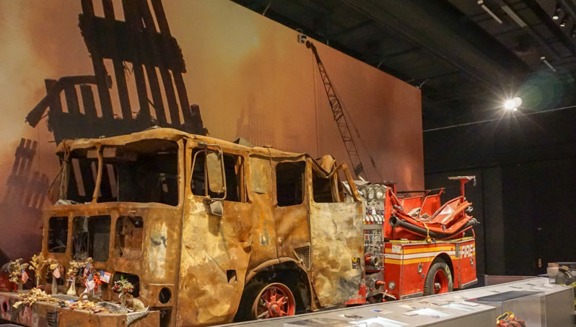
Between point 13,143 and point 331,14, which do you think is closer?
point 13,143

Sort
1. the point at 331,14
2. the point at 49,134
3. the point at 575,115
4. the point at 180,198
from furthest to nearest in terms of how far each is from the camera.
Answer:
the point at 575,115 > the point at 331,14 > the point at 49,134 > the point at 180,198

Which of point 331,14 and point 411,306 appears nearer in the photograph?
point 411,306

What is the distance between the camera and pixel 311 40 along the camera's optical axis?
9050 mm

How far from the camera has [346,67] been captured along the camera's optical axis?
32.2ft

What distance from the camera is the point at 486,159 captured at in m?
15.1

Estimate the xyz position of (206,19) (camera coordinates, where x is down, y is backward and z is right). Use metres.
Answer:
(-2.01, -7.24, -1.14)

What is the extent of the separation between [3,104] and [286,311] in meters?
3.60

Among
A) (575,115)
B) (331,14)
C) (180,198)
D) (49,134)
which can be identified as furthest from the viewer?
(575,115)

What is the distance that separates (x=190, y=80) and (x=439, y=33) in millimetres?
5164

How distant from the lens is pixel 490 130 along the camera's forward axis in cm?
1503

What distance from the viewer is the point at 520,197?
14875 millimetres

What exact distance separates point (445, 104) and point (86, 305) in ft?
44.0

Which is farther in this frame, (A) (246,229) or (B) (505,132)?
(B) (505,132)

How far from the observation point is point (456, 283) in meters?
8.68

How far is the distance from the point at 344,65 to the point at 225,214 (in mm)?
5650

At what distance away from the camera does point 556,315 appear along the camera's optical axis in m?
7.12

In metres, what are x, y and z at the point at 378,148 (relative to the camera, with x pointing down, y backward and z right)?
(-0.31, -10.66, 1.82)

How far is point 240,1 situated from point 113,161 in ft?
14.3

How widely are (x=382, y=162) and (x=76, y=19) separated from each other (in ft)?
22.1

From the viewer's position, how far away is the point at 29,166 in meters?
5.29

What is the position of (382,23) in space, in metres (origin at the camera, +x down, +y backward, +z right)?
(-2.38, -8.92, 1.60)

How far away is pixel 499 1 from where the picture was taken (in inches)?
359
